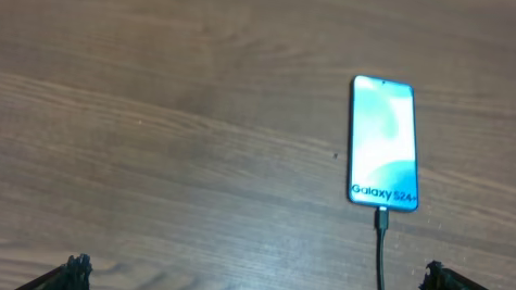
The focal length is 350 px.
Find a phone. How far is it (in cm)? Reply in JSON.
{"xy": [384, 186], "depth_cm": 36.6}
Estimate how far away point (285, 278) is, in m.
0.32
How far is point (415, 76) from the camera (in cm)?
44.3
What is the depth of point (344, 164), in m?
0.38
